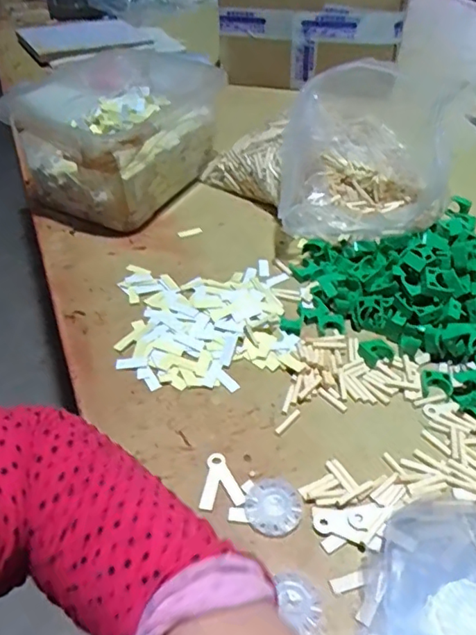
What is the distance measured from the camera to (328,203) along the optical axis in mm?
613

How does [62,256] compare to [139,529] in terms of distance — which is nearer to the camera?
[139,529]

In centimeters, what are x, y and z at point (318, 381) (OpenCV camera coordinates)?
(6.8, 5.4, 46.3)

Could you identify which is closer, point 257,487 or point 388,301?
point 257,487

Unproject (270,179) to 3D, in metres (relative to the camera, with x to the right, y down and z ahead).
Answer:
(0.038, -0.162, 0.644)

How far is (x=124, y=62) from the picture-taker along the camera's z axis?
0.71 m

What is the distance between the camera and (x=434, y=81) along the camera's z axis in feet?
4.45

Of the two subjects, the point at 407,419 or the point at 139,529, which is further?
the point at 407,419

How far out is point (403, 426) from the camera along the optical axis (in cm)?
43.5

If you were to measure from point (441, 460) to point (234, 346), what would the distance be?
0.633ft

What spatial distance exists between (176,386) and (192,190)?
1.027 feet

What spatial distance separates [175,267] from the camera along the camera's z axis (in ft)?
1.95

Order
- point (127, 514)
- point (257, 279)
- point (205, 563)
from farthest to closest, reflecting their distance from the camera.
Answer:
point (257, 279), point (127, 514), point (205, 563)

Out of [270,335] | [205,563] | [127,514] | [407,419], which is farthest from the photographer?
[270,335]

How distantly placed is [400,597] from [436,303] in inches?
9.80

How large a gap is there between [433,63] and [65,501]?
4.575 feet

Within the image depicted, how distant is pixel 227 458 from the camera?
41.2 centimetres

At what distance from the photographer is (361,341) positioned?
1.616ft

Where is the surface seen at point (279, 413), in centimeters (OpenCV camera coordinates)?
(3.3, 7.8, 44.5)

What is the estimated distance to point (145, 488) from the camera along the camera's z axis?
0.27 metres

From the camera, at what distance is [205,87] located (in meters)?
0.68

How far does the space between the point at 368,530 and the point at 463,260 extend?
25.3cm

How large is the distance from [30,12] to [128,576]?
129.6 cm
